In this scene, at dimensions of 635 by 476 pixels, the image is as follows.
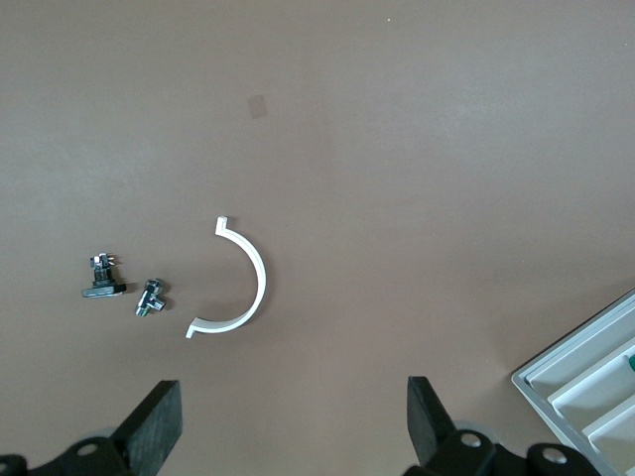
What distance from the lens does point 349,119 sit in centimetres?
54.3

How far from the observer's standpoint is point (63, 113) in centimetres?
55.3

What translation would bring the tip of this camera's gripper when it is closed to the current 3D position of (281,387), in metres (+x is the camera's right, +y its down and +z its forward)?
(-0.053, 0.170, 0.449)

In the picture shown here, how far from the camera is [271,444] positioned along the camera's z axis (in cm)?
63.0

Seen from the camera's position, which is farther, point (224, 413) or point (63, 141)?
point (224, 413)

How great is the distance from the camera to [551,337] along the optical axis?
23.11 inches

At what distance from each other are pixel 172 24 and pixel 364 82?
28.0cm

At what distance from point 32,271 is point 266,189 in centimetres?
39.1

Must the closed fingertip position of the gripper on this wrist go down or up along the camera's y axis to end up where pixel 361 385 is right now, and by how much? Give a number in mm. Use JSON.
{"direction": "down", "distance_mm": 165}

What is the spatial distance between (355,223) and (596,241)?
356mm

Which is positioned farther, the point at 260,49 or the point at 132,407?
the point at 132,407

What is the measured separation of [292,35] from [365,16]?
0.339ft

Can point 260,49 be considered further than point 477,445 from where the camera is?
Yes

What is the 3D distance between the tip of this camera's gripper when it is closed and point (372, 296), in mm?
430

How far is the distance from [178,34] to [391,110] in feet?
1.037

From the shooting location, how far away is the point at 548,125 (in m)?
0.536

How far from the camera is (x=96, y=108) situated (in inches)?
21.67

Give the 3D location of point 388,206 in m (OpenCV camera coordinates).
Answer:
(0.099, -0.052, 0.562)

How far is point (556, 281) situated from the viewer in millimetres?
572

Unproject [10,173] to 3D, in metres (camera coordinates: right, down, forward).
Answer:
(-0.464, -0.104, 0.570)

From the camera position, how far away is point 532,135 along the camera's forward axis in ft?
1.769

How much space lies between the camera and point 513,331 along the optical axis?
0.587 m

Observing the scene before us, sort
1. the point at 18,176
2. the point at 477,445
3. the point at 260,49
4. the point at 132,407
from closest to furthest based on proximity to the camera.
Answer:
the point at 477,445 → the point at 260,49 → the point at 18,176 → the point at 132,407

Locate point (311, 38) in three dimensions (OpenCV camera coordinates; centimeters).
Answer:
(-1.3, -28.2, 52.7)

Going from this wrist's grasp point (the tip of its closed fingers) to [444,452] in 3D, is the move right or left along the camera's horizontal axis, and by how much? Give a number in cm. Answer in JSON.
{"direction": "right", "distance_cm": 4.3}

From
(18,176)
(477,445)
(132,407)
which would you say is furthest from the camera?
(132,407)

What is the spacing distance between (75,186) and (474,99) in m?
0.594
